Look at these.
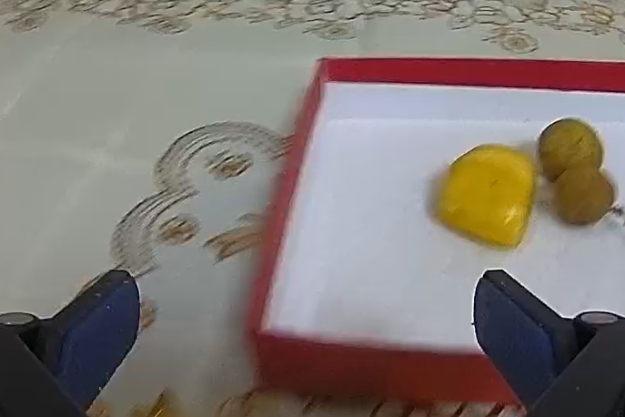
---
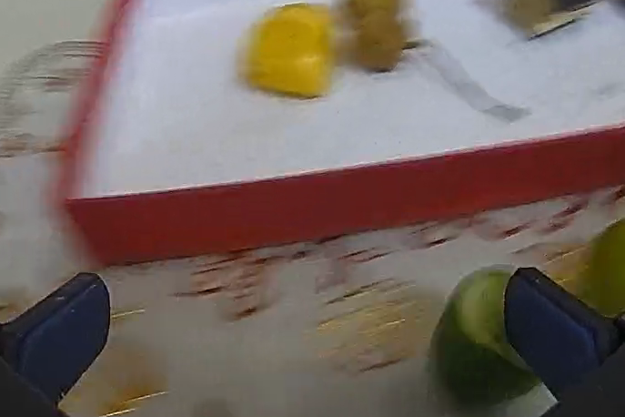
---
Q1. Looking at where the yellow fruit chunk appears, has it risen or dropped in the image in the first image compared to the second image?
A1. Dropped.

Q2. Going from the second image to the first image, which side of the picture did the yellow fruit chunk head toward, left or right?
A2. Right.

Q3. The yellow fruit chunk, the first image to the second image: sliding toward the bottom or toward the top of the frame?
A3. Toward the top.

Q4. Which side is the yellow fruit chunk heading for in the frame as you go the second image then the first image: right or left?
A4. Right.

